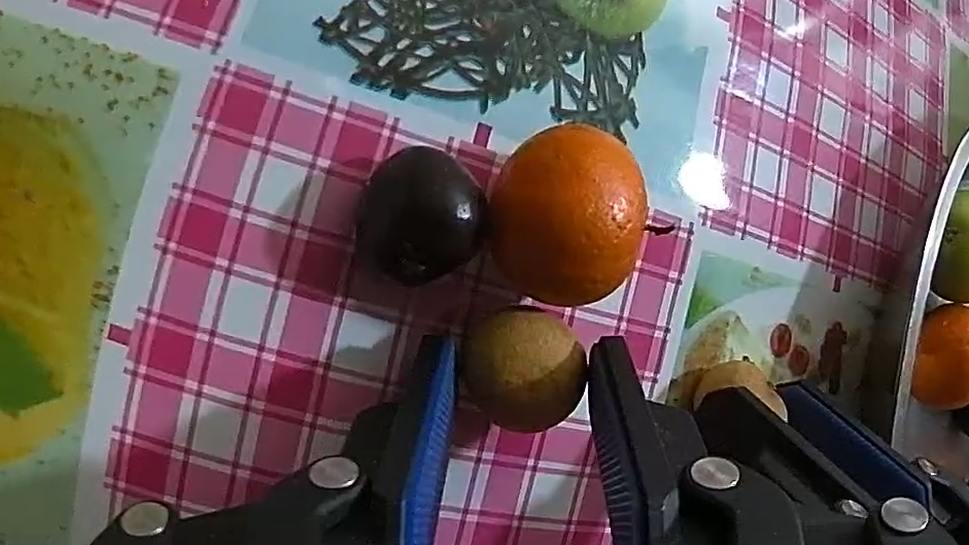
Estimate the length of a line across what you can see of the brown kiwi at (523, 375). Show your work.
Physical size ≈ 2.6 cm
Endpoints: (523, 306), (523, 433)
Apparent size = 433 - 306 = 127 px
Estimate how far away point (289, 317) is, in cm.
12.2
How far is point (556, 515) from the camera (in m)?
0.139
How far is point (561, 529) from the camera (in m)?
0.139
